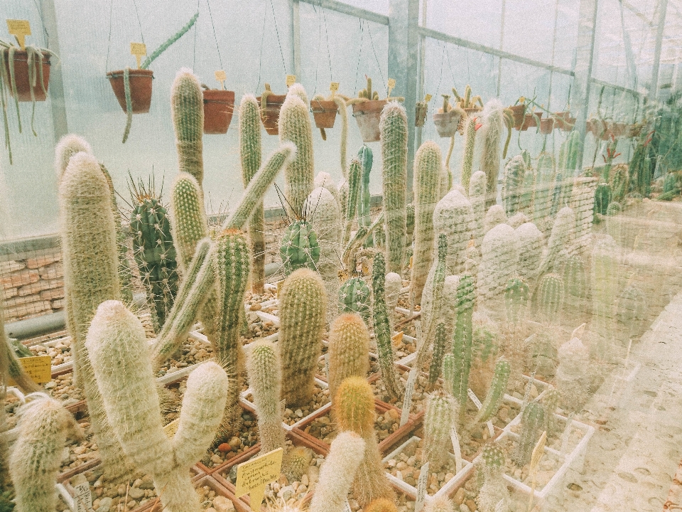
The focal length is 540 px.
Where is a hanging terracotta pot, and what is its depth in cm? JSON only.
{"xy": [135, 89], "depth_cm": 147.0}
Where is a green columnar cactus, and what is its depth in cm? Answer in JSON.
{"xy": [90, 281], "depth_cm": 103.7}
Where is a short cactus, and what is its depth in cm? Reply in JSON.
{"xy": [395, 181], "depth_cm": 173.8}
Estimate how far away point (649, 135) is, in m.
1.86
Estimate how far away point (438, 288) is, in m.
1.38
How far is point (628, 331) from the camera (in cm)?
172.7
